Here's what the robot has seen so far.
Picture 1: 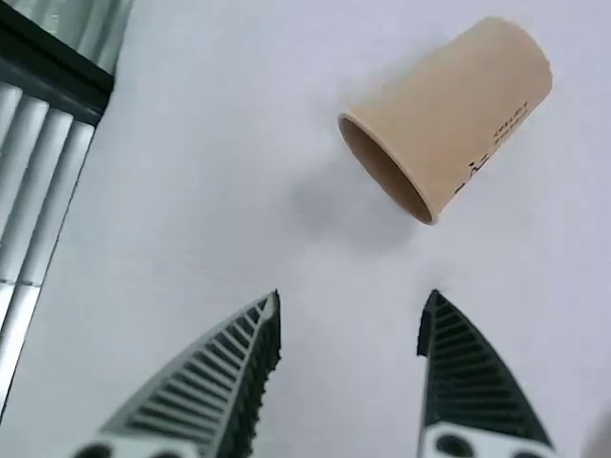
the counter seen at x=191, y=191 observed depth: 274mm
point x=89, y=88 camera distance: 282mm
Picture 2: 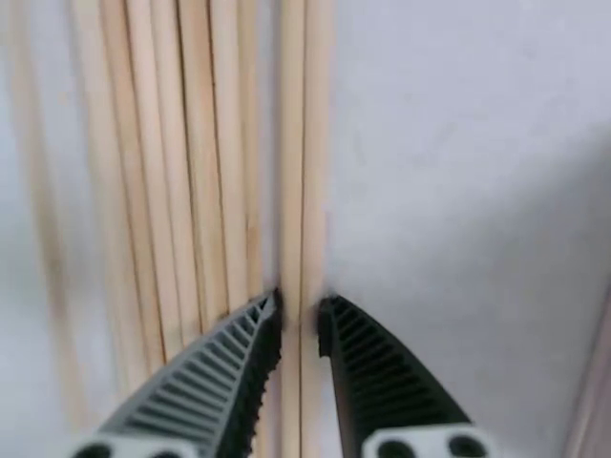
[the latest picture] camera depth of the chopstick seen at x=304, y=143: 103mm
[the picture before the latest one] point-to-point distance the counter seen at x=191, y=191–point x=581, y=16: 231mm
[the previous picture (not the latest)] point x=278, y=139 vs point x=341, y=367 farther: Point x=278, y=139
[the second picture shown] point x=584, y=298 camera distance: 119mm
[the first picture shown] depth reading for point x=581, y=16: 212mm
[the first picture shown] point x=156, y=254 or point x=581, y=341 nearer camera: Point x=581, y=341
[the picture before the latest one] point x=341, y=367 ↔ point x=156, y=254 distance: 136mm
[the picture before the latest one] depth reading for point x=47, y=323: 301mm
